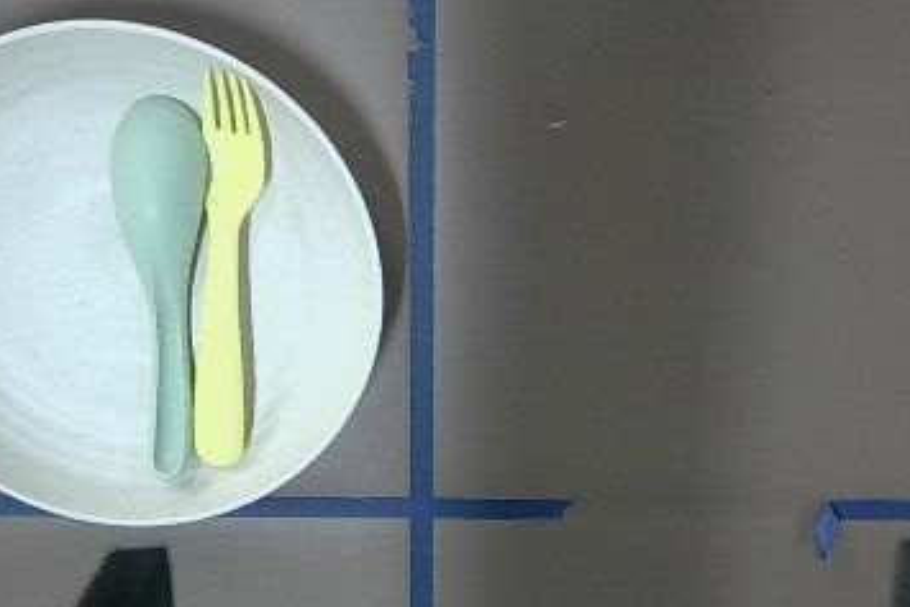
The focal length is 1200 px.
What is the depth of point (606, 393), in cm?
48.4
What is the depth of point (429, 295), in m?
0.472
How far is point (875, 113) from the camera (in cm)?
44.5
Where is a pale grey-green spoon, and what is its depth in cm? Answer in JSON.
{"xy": [160, 259], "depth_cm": 44.8}
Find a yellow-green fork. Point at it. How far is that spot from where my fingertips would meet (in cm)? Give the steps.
Where the fingertips would meet: at (530, 571), depth ~ 15.9 cm
Yellow-green fork: at (221, 288), depth ~ 45.6 cm
Forward = object depth - fingertip depth = 45.6 - 15.9 = 29.7 cm
Right of the fingertips ~ -9.6 cm
Down from the fingertips ~ -3.6 cm
Distance = sqrt(forward**2 + right**2 + down**2) = sqrt(29.7**2 + (-9.6)**2 + (-3.6)**2) = 31.4 cm
